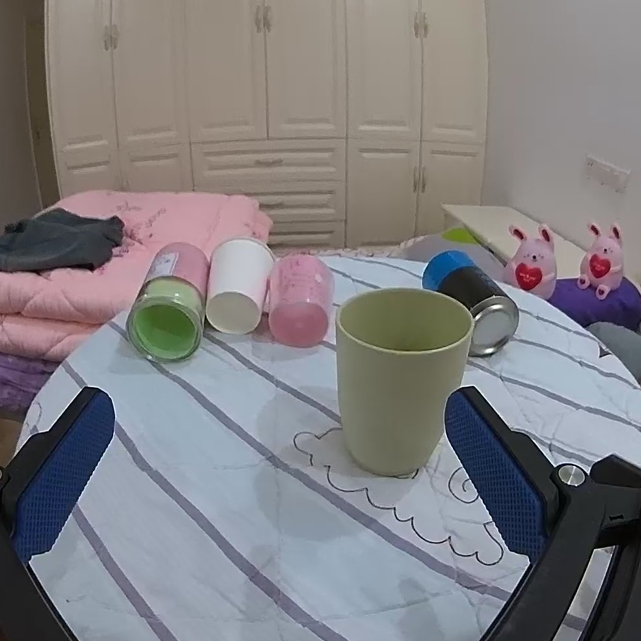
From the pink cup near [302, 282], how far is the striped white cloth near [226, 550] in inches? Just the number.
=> 9.3
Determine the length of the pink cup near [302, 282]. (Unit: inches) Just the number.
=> 3.4
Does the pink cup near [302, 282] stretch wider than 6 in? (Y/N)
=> N.
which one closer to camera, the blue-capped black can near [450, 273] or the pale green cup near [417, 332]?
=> pale green cup
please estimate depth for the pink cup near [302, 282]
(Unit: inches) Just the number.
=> 14.2
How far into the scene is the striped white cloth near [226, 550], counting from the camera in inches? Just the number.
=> 7.1
